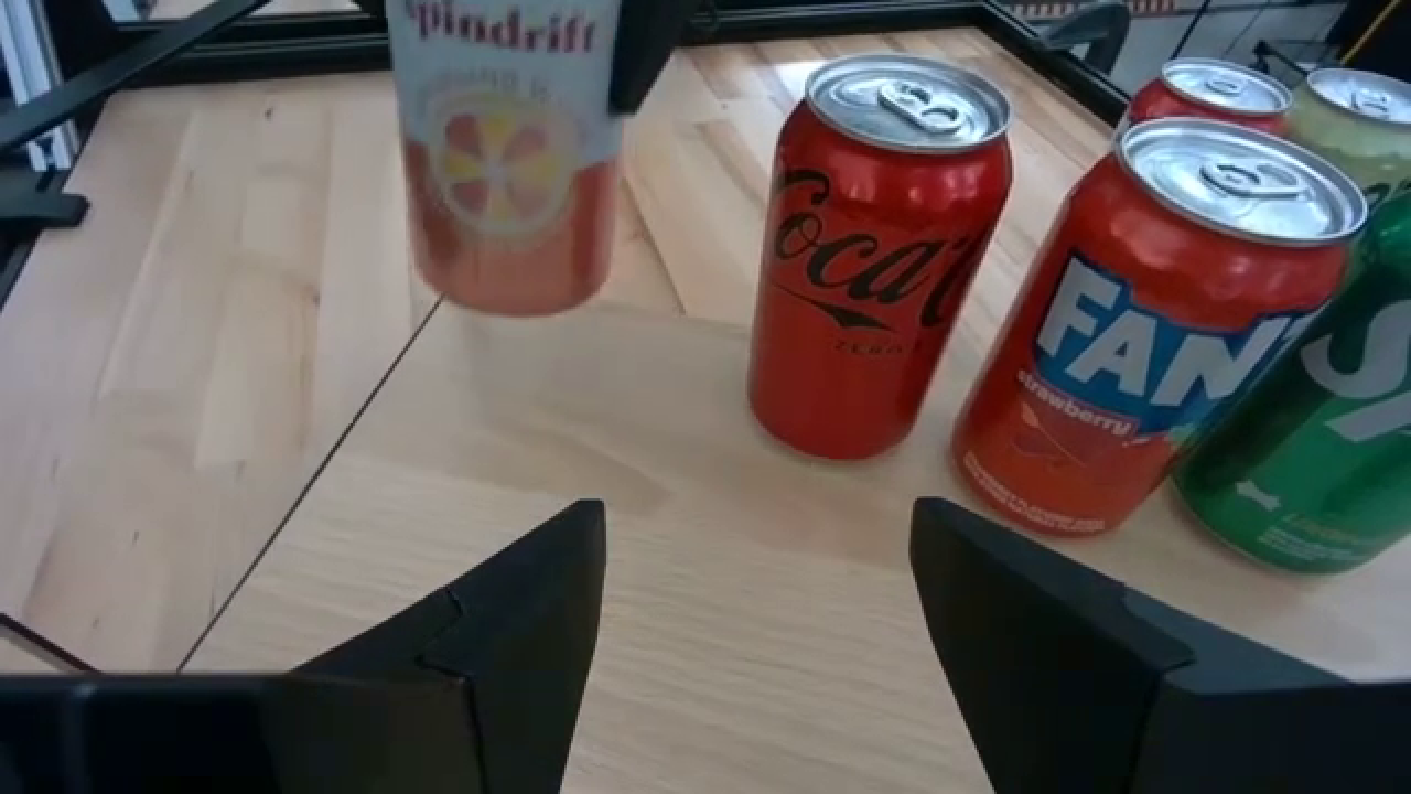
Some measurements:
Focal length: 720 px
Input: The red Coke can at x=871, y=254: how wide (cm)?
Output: 6.0
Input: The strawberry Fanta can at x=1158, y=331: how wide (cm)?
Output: 6.5
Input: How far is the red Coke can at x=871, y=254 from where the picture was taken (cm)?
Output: 19.0
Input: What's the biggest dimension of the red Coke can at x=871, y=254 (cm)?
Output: 12.8
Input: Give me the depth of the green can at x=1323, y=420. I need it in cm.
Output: 19.8
